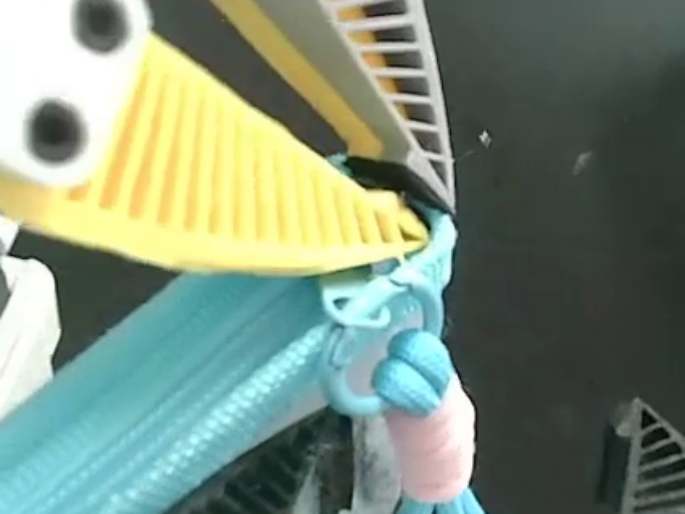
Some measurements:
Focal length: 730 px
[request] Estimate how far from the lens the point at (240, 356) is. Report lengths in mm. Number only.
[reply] 113
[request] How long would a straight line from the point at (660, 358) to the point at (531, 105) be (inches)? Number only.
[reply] 6
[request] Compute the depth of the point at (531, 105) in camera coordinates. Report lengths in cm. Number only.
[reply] 42
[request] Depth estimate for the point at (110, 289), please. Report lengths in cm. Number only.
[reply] 30
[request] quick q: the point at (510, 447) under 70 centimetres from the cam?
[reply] yes
